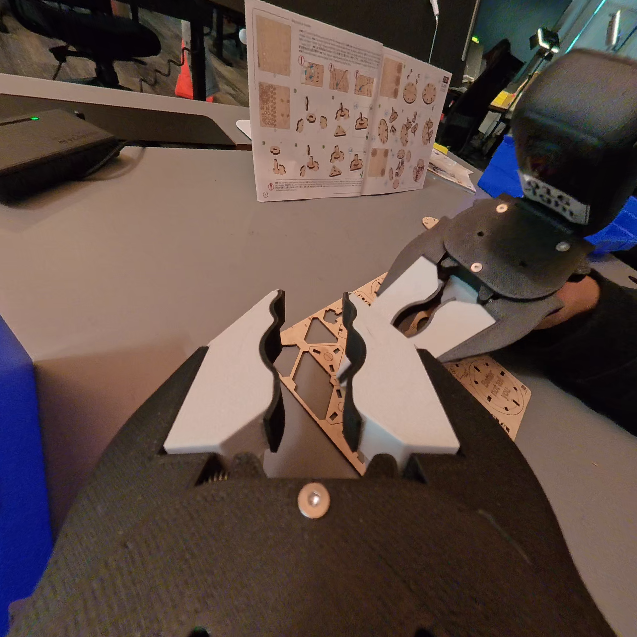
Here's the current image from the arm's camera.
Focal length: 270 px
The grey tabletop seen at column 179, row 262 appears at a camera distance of 0.229 m.
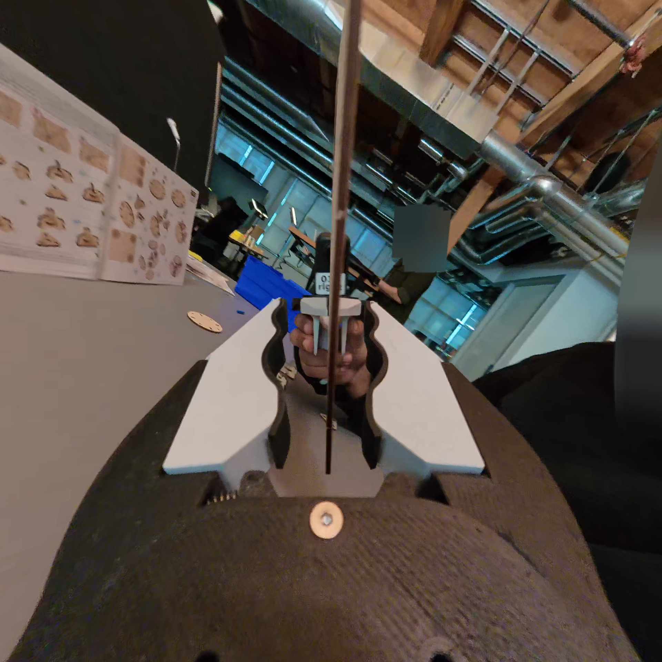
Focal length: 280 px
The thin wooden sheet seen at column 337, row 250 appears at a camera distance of 0.106 m.
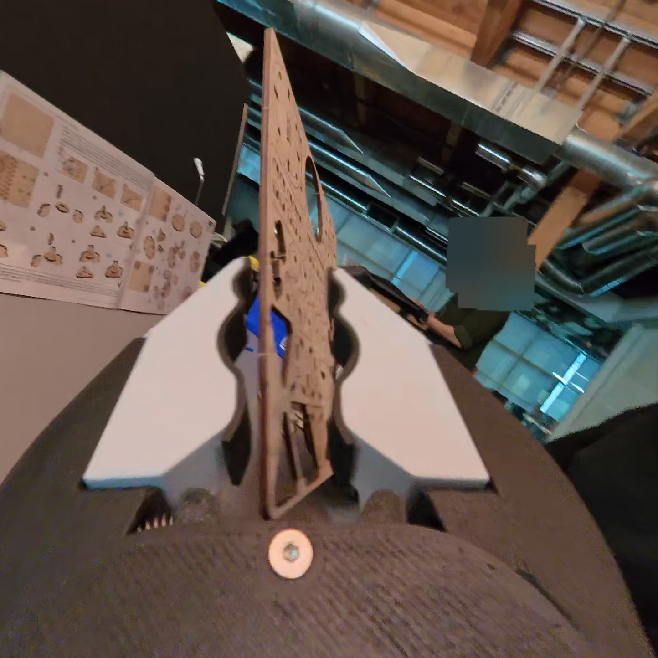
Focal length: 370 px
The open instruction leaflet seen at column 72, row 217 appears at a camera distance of 0.332 m.
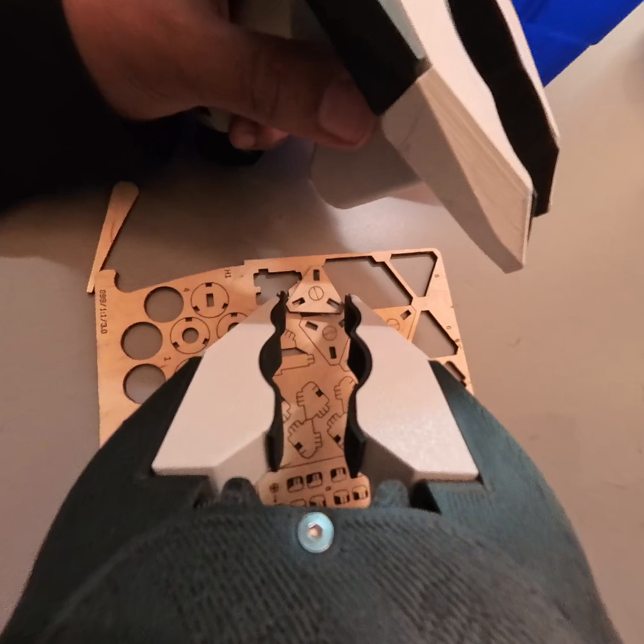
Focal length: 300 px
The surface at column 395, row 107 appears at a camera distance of 0.071 m.
